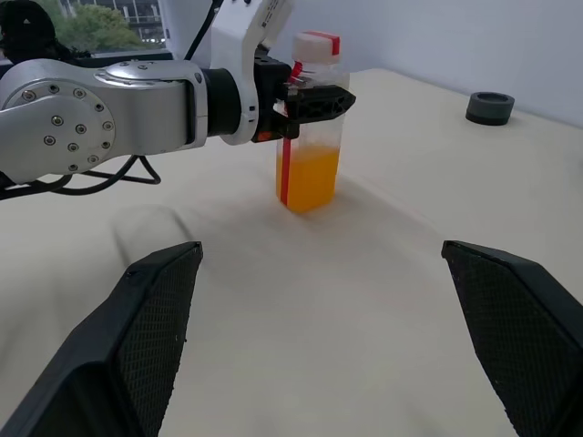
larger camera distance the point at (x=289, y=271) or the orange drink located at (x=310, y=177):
The orange drink located at (x=310, y=177)
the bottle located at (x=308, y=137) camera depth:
12.7 inches
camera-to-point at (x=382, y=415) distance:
7.7 inches
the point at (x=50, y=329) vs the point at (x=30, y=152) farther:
The point at (x=50, y=329)
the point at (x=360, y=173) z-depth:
16.9 inches
